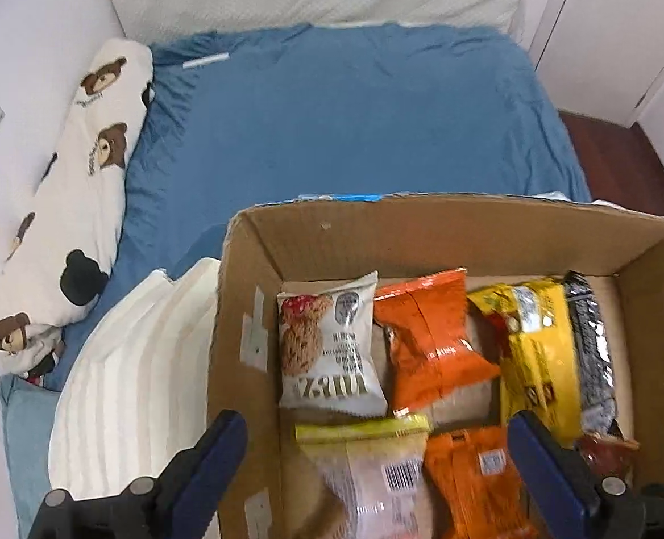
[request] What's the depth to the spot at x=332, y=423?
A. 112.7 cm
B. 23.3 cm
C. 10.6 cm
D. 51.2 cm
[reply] B. 23.3 cm
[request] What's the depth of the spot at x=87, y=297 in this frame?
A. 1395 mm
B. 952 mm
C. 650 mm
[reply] C. 650 mm
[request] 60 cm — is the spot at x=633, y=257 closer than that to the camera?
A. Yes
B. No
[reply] A. Yes
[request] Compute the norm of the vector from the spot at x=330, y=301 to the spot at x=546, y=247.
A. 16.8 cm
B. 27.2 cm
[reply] A. 16.8 cm
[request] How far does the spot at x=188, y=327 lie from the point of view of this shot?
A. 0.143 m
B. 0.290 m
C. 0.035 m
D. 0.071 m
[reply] B. 0.290 m
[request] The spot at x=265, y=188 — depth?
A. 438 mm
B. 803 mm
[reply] B. 803 mm
